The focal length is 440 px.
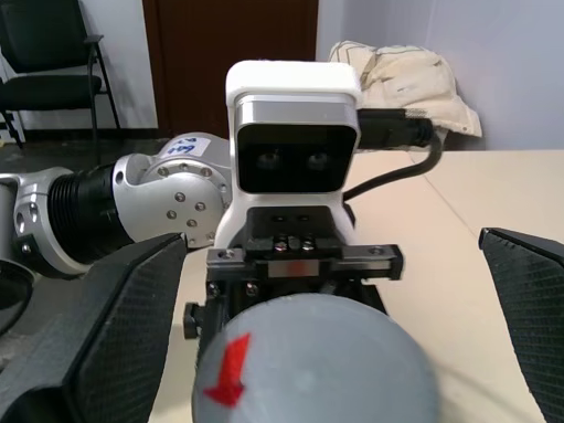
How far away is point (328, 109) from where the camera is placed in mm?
149

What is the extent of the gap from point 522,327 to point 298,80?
0.10m

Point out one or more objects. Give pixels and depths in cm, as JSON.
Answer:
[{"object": "grey lid", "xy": [316, 390], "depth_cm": 8.6}]

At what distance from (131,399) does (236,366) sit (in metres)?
0.02

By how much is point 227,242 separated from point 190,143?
3.43 inches

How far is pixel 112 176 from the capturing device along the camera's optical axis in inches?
9.57

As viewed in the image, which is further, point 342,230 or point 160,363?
point 342,230

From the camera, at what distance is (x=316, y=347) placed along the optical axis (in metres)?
0.09

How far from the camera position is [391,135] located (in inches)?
7.21

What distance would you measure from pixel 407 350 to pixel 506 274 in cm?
2.7

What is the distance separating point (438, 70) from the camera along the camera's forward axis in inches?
46.57

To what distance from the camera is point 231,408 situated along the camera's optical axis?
8.4 cm

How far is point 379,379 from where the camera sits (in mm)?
89

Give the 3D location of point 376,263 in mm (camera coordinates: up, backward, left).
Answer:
(-20, -167, -36)

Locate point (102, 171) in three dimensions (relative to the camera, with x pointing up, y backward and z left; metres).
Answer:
(0.023, -0.249, 0.102)

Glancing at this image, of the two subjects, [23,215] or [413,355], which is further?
[23,215]

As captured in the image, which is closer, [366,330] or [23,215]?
[366,330]

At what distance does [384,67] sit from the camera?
1.23 m
